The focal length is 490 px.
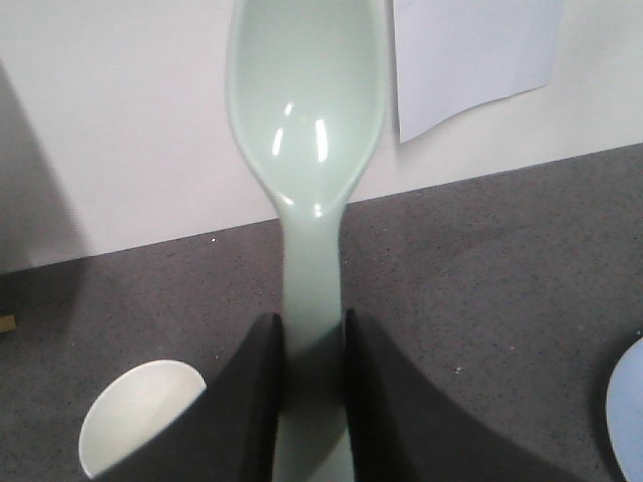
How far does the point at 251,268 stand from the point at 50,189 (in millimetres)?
279

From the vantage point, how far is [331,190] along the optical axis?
124mm

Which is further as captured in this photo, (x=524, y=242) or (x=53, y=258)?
(x=53, y=258)

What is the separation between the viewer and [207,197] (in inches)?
26.50

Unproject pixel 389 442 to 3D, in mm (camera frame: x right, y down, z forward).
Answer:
(10, 30, 67)

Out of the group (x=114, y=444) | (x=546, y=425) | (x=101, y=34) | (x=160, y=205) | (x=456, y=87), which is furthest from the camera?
(x=160, y=205)

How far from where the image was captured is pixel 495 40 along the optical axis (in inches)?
22.02

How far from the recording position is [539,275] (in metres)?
0.541

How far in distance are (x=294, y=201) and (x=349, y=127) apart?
0.086 ft

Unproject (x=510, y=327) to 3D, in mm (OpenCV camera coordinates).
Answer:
(197, 109, 497)

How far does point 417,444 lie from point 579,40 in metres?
0.626

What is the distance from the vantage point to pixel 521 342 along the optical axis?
48.3 cm

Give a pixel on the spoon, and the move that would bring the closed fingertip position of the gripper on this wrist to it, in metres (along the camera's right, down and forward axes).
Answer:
[306,122], offset (-0.002, -0.056, 0.011)

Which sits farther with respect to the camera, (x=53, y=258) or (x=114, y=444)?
(x=53, y=258)

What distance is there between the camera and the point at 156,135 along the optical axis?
608 mm

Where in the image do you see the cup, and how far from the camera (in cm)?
(135,422), 38.8 cm

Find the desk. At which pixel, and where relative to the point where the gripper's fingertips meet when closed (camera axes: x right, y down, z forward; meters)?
(482, 261), offset (0.194, 0.019, 0.449)

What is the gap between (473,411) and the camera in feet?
1.442

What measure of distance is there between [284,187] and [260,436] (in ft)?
0.214

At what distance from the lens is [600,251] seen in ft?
1.814
